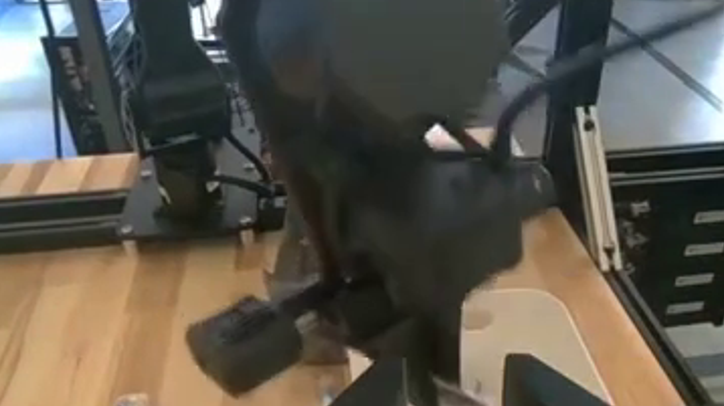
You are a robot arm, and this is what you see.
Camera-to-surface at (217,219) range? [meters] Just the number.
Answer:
0.625
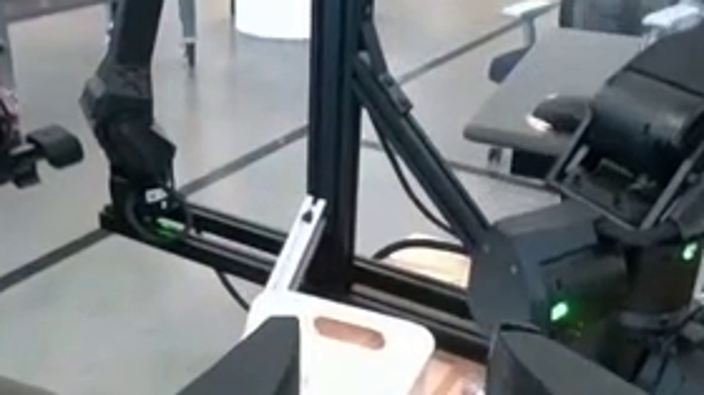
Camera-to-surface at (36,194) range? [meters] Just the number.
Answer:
2.824
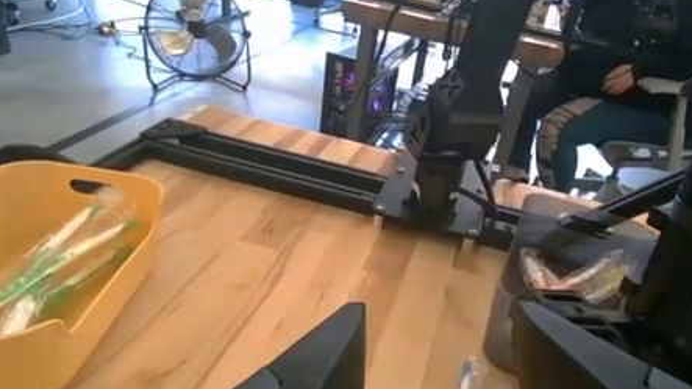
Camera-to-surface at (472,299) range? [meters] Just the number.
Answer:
0.490
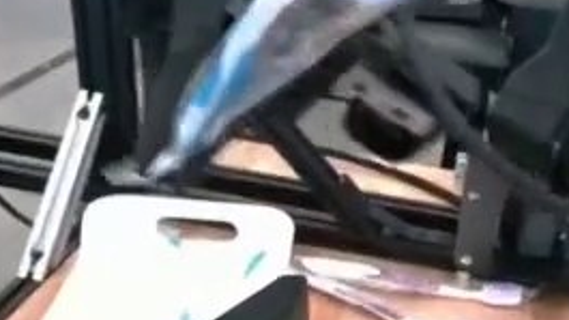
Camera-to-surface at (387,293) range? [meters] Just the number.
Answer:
0.540
